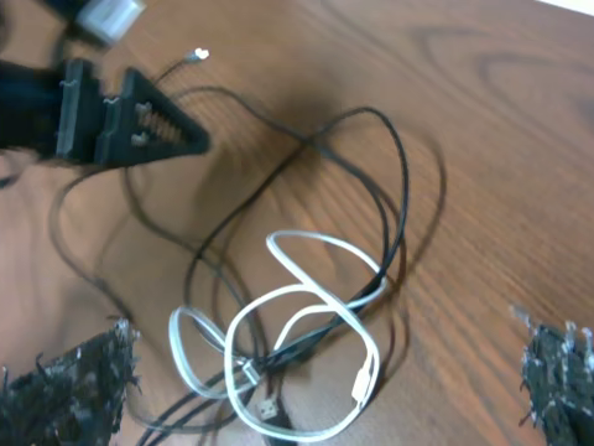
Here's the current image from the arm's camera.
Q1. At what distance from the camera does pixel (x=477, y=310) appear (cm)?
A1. 26.9cm

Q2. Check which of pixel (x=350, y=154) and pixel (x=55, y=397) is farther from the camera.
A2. pixel (x=350, y=154)

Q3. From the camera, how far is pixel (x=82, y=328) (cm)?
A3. 39.3cm

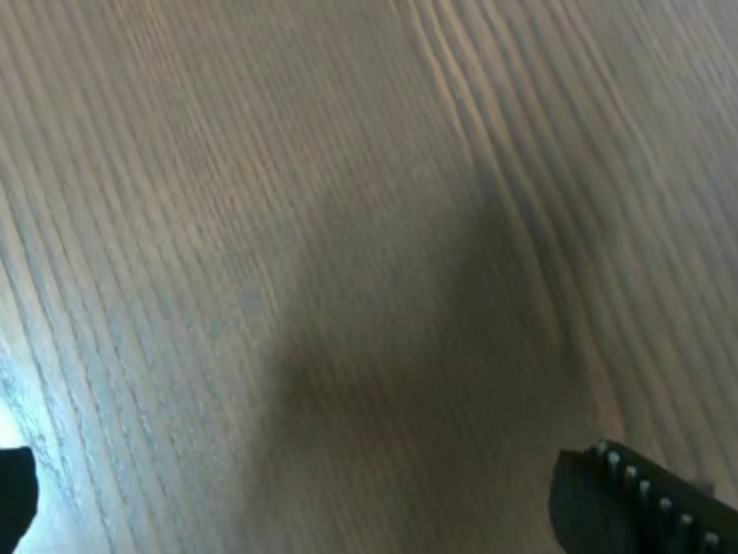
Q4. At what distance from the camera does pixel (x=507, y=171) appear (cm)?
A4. 26.9cm

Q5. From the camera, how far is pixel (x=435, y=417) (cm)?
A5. 24.6cm

